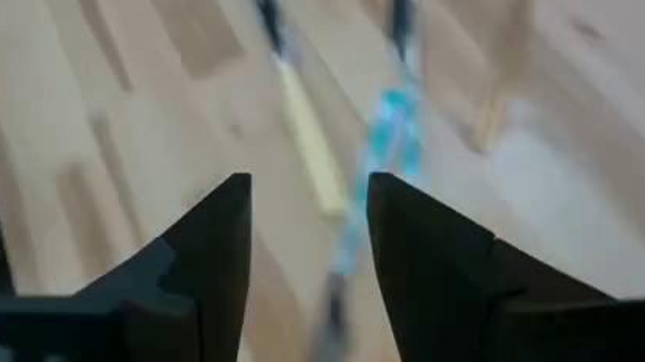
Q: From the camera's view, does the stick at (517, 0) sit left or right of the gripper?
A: right
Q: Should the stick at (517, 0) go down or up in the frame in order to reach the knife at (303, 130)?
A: down
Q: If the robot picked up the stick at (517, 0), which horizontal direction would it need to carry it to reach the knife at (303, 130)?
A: left
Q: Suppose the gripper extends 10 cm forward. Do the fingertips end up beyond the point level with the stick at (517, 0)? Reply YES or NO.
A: NO
